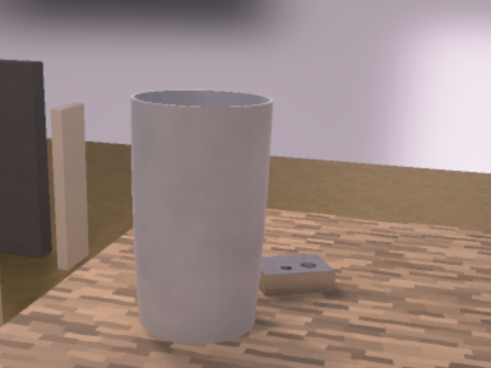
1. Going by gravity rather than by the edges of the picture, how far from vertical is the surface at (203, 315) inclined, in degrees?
4
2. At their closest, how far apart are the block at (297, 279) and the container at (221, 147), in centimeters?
3.0
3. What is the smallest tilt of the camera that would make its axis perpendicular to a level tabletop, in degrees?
76
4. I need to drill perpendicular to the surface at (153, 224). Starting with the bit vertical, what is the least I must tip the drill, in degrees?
88
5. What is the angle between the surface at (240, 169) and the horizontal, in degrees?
90
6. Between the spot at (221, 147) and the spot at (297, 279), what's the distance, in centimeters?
20.1
